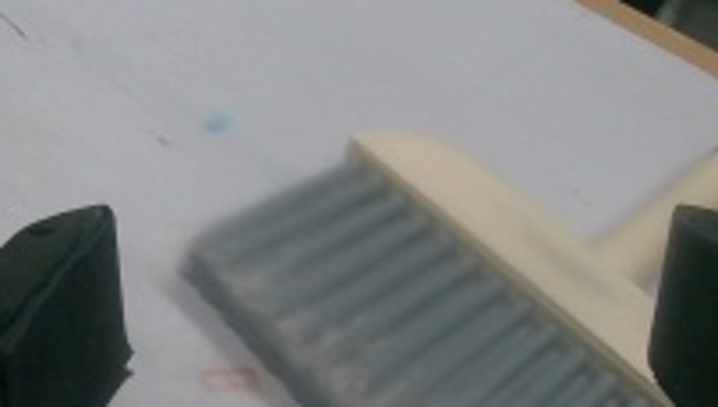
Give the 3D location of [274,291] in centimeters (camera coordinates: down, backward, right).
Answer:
(2.3, -19.8, -2.2)

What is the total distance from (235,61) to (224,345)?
0.458 feet

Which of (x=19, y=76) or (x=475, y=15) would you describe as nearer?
(x=19, y=76)

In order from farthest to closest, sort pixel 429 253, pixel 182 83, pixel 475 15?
pixel 475 15, pixel 182 83, pixel 429 253

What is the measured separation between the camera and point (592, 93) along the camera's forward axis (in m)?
0.371

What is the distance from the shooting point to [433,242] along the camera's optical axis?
0.224 metres

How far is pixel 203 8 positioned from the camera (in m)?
0.322

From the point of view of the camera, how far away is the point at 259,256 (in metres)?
0.206

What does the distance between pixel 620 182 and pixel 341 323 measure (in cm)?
16.8

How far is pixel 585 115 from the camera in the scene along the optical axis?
352 millimetres

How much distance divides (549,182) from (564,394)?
0.120 meters

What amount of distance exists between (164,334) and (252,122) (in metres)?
0.102

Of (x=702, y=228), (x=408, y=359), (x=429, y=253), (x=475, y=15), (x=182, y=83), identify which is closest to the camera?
(x=702, y=228)

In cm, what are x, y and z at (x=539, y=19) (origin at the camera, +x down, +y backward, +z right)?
(-9.9, -42.1, 9.7)

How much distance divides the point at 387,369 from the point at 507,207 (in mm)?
73

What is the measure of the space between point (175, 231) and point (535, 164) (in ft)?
0.500

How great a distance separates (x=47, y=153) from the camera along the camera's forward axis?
229 millimetres

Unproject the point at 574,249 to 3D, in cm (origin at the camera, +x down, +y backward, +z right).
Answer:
(1.4, -23.0, 6.3)

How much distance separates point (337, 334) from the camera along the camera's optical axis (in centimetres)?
19.3

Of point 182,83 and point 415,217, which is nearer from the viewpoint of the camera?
point 415,217

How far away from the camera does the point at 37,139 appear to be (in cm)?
23.2

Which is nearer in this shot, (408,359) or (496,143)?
(408,359)

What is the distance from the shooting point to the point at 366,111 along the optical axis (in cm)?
30.0
